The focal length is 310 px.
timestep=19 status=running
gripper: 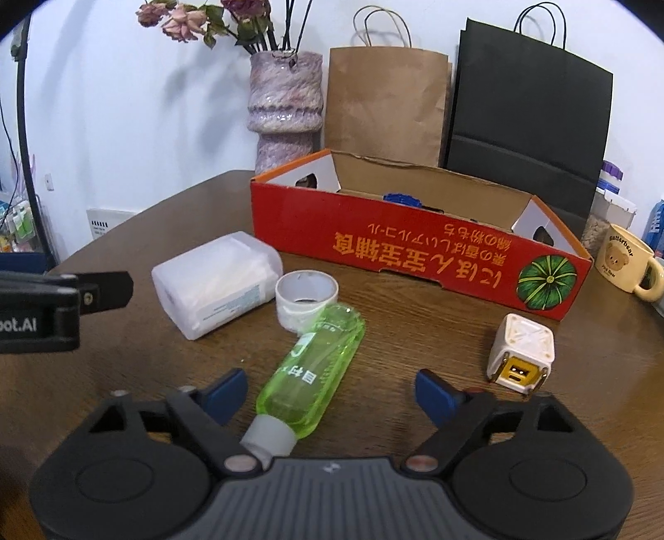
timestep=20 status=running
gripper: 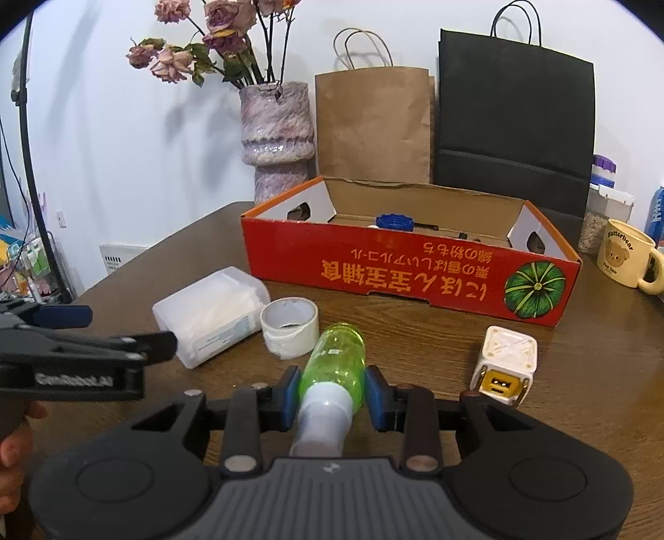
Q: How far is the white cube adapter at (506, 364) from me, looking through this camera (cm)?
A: 16.7
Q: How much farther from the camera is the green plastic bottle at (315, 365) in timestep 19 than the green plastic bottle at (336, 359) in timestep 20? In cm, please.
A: 2.1
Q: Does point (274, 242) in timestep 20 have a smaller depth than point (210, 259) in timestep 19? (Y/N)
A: N
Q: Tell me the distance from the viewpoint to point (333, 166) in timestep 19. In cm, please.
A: 45.3
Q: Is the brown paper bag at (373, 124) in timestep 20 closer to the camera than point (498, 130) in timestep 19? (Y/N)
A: N
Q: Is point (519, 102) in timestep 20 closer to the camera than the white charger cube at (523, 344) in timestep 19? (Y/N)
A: N
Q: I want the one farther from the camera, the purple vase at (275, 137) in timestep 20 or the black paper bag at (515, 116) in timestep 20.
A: purple vase
